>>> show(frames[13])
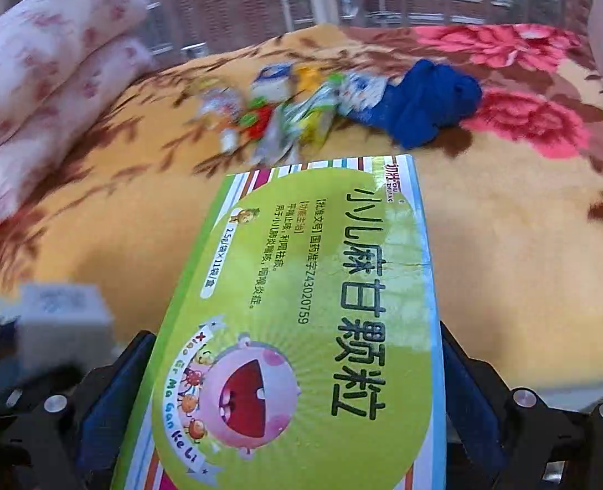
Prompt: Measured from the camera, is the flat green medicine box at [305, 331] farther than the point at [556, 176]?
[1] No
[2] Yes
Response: 1

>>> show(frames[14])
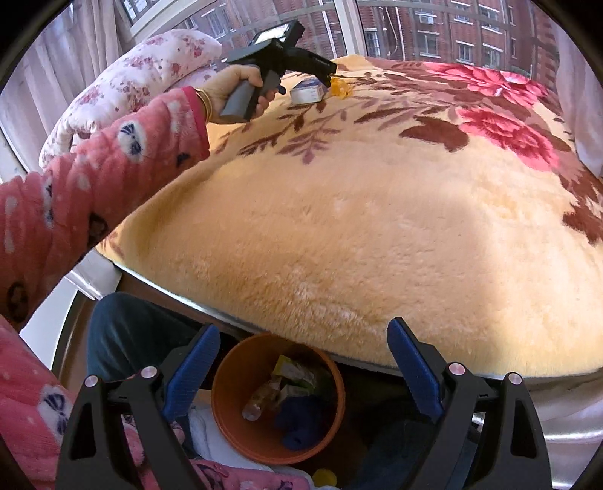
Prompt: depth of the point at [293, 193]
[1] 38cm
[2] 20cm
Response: 2

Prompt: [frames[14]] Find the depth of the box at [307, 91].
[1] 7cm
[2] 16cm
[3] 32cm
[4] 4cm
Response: 3

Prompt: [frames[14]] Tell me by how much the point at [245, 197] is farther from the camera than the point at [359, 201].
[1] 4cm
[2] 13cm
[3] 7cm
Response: 1

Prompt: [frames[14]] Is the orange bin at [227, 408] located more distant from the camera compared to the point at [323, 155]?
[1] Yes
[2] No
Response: 1

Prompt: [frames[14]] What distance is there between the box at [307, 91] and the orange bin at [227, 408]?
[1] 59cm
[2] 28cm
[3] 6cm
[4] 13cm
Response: 1

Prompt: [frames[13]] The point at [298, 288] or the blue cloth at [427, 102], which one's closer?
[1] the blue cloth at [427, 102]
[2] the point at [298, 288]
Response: 2

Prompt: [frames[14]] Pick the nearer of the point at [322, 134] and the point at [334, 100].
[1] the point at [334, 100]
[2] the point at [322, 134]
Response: 2

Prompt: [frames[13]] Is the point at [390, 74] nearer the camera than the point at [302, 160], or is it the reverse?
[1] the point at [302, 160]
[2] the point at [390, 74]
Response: 1

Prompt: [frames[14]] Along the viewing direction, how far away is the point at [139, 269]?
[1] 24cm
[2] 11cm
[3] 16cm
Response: 1

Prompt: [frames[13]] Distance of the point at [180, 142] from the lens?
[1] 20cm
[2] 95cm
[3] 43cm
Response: 3

